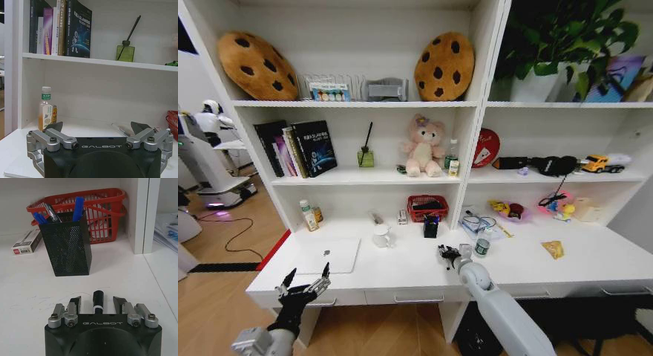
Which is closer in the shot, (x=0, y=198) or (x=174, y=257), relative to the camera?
(x=174, y=257)

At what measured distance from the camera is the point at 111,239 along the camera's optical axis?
1.249 ft

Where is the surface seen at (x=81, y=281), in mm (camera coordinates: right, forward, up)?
(-13, 268, -26)

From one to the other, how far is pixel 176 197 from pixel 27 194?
47.9 centimetres

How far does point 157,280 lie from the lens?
0.801 feet

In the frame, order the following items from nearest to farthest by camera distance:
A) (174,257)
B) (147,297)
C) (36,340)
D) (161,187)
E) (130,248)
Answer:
(36,340) → (147,297) → (174,257) → (130,248) → (161,187)

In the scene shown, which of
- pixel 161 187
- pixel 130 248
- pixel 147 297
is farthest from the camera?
pixel 161 187

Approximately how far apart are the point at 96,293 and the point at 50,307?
76mm

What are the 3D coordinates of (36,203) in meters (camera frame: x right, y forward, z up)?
(-0.147, 0.406, 0.179)

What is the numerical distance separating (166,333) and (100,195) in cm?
41.9

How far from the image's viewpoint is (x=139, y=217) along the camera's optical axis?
0.901 ft

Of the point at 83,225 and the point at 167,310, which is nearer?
the point at 167,310

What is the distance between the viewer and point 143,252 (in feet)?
1.04

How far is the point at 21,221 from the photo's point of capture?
1.713 feet

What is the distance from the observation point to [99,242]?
38.4cm

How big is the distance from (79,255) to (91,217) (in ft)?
0.43

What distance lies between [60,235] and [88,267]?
3.06 inches

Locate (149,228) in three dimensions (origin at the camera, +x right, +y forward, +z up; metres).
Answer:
(0.119, 0.285, 0.077)

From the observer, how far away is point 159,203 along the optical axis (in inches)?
18.61

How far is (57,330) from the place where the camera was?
0.12 metres

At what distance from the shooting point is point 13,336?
0.627 feet

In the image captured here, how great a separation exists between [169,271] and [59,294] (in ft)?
0.65

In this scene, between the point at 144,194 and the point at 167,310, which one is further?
the point at 144,194
